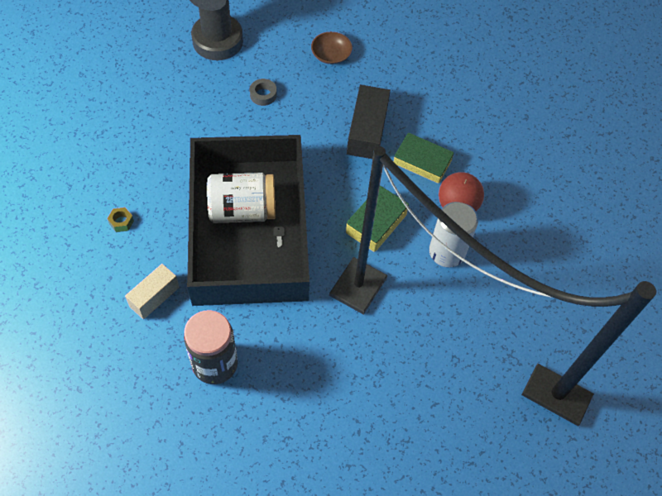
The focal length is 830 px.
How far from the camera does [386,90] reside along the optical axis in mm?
1595

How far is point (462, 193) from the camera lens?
146.6 centimetres

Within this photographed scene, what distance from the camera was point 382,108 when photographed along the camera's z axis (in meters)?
1.573

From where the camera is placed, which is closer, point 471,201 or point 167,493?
point 167,493

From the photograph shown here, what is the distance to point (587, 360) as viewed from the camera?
120.0cm

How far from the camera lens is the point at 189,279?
4.454 feet

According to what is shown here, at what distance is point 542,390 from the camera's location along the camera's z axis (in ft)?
4.440

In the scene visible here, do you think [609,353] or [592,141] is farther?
[592,141]

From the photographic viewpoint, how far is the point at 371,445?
1313 millimetres

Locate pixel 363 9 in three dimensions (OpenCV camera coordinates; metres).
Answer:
(0.070, -0.509, 1.768)

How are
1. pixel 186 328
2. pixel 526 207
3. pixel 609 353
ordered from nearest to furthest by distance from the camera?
pixel 186 328
pixel 609 353
pixel 526 207

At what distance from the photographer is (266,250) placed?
1.471 metres

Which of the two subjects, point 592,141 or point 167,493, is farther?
point 592,141

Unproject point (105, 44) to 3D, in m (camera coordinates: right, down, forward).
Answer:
(-0.460, -0.416, 1.692)

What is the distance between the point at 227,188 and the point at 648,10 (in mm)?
1032

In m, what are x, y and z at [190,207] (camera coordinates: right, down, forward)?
(-0.241, -0.069, 1.424)

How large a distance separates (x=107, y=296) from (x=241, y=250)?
24.2cm

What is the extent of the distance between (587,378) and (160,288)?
72.9cm

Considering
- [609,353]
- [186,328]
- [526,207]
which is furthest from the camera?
[526,207]

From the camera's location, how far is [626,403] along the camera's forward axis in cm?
136.4

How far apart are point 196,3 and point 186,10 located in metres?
0.198

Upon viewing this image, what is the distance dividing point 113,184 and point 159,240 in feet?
0.494

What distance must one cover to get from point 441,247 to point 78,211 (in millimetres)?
654
